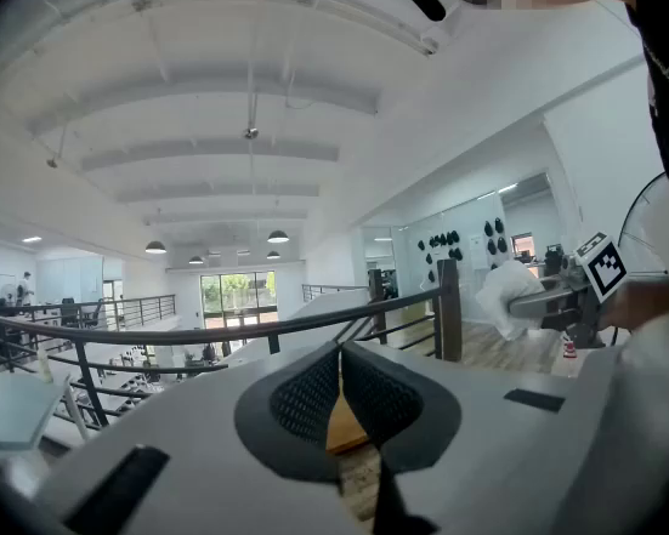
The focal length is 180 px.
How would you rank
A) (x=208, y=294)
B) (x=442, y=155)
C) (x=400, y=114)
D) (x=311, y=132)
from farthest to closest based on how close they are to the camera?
(x=208, y=294), (x=311, y=132), (x=400, y=114), (x=442, y=155)

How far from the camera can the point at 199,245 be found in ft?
20.074

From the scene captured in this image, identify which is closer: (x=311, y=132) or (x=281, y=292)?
(x=311, y=132)

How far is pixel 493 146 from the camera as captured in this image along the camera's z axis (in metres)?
1.117

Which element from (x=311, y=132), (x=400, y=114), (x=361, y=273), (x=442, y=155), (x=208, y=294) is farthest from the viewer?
(x=208, y=294)

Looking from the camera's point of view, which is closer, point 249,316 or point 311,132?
point 311,132

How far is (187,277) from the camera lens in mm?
6267

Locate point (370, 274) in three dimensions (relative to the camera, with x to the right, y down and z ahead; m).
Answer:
(0.583, 0.120, 2.901)

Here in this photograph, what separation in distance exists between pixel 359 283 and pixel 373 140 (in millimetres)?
2794

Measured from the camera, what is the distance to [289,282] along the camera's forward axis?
23.646ft

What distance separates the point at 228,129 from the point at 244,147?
49.6 centimetres

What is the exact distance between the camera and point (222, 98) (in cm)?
165.8

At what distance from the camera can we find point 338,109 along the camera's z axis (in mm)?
2125

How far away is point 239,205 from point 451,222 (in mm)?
5538

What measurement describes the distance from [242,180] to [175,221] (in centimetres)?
266.8

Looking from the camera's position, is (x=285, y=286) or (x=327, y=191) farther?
(x=285, y=286)

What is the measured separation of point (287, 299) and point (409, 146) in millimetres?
6668

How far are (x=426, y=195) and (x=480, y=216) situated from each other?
113.5cm

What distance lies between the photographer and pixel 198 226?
5.614 m

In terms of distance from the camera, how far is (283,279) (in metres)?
7.109

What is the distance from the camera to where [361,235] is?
404.9 centimetres

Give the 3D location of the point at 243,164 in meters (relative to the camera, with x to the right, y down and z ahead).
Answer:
(-1.937, -2.156, 3.290)

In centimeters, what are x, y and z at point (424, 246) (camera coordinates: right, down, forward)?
(213.1, -47.2, 406.0)
